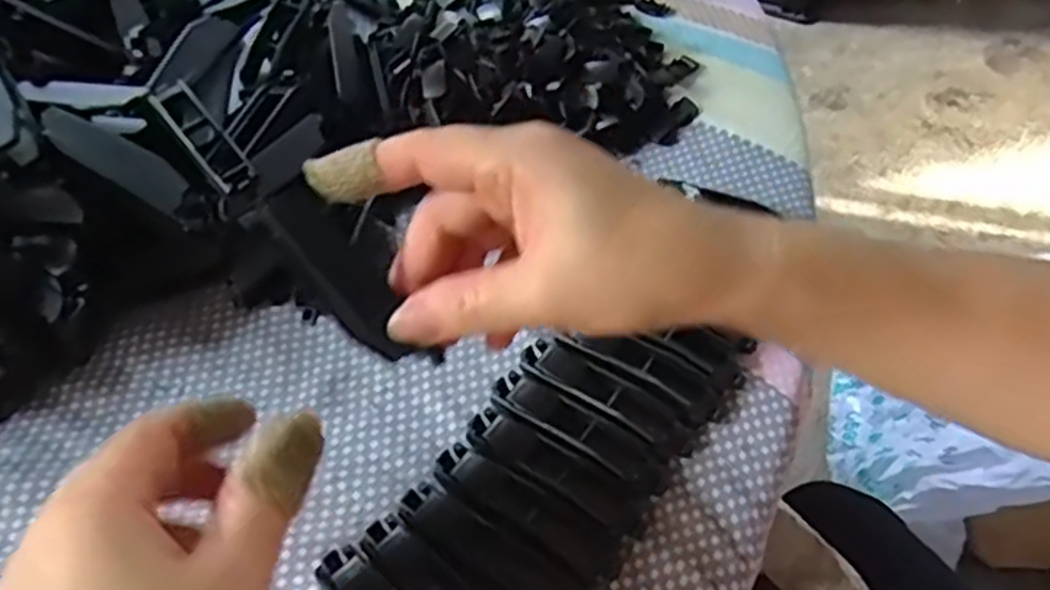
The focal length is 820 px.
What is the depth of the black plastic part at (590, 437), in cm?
31.8
